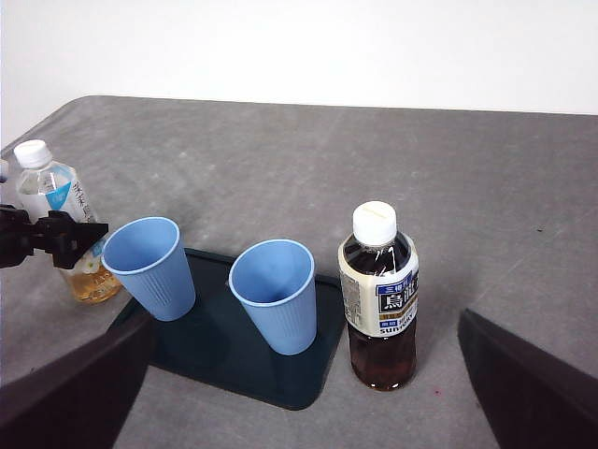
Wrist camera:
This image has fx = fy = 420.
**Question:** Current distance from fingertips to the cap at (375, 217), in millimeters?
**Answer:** 182 mm

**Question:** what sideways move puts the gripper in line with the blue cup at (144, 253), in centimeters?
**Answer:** left: 19.0 cm

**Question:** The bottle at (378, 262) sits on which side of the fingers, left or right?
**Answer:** right

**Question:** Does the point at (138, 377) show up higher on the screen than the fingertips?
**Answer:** no

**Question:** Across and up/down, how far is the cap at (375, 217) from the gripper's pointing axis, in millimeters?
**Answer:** right: 48 mm, down: 31 mm

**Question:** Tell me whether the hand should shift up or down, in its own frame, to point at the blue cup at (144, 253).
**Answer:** down

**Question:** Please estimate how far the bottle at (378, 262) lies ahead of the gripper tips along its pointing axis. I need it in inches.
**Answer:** 6.6 in

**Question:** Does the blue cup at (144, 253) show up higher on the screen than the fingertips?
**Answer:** yes

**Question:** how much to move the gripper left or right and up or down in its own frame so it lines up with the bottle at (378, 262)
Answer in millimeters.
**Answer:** right: 52 mm, down: 64 mm

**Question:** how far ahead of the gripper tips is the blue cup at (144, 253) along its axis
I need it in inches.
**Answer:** 13.6 in

